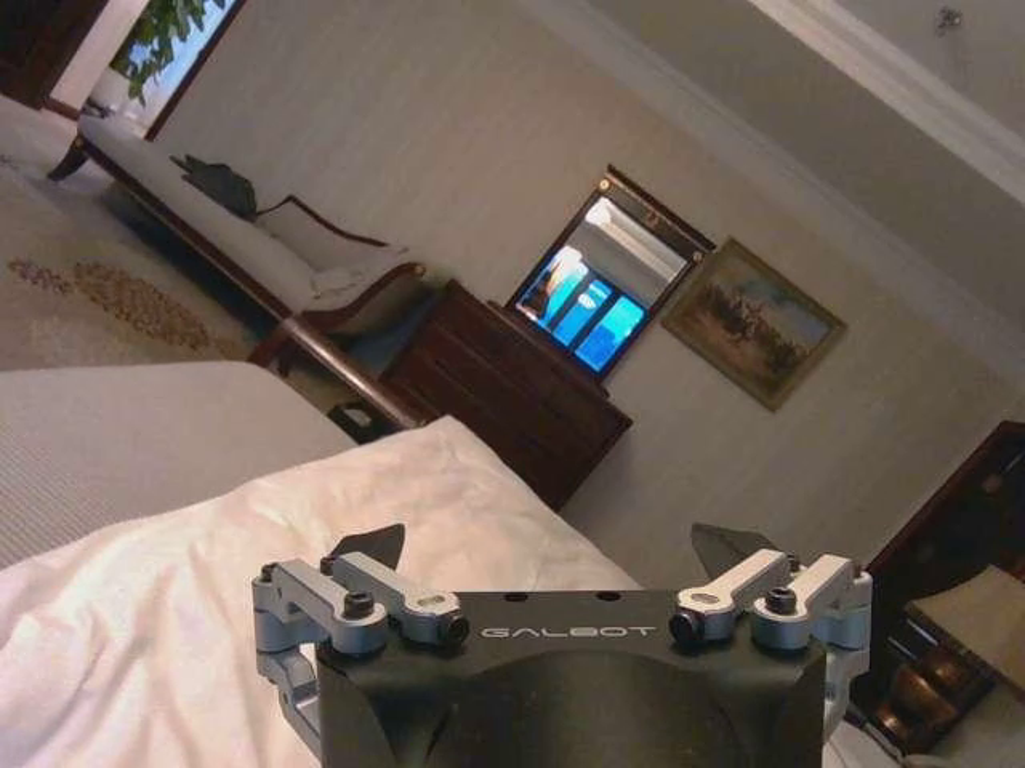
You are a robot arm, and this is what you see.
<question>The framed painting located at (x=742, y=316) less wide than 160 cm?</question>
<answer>yes</answer>
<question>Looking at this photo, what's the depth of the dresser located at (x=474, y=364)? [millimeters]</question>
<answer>3152</answer>
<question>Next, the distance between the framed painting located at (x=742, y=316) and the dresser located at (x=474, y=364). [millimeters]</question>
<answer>1508</answer>
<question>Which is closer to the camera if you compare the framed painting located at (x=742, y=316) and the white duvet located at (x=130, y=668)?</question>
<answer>white duvet</answer>
